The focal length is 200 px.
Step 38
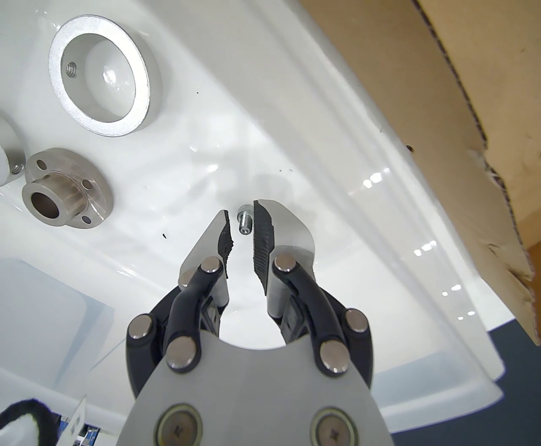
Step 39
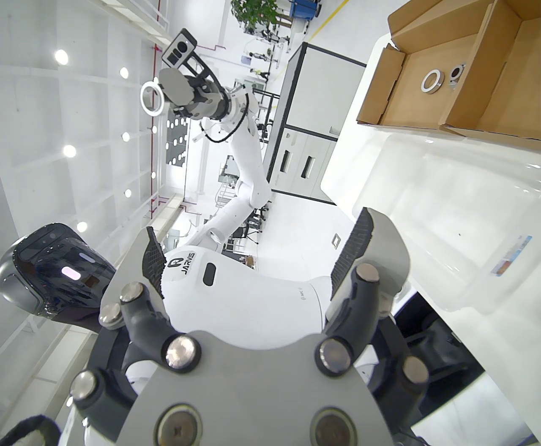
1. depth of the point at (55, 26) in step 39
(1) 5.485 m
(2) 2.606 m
2
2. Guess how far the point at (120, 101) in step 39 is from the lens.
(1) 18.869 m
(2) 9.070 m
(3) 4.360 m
3
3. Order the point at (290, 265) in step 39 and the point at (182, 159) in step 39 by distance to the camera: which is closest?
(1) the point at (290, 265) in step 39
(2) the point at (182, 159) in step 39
1
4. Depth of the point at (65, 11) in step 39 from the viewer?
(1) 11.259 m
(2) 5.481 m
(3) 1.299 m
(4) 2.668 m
4
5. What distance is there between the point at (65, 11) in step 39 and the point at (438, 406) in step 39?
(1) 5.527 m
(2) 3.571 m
1
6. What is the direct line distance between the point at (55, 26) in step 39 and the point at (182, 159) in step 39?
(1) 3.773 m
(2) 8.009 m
1
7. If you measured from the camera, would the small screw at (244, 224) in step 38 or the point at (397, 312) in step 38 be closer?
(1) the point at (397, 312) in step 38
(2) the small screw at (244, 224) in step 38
2
